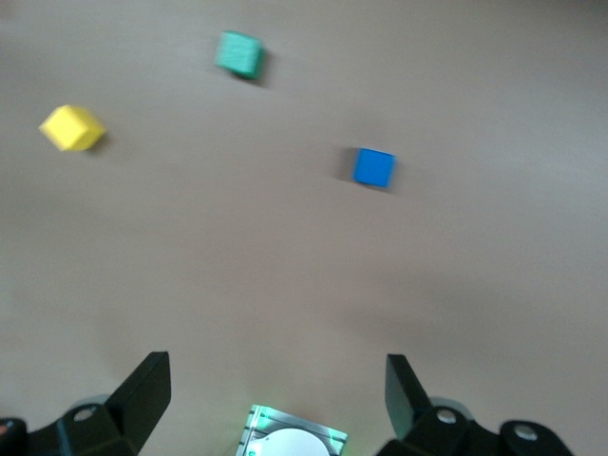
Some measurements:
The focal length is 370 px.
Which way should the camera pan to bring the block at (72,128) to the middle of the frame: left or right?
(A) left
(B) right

A

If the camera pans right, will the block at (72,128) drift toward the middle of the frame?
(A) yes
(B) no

B

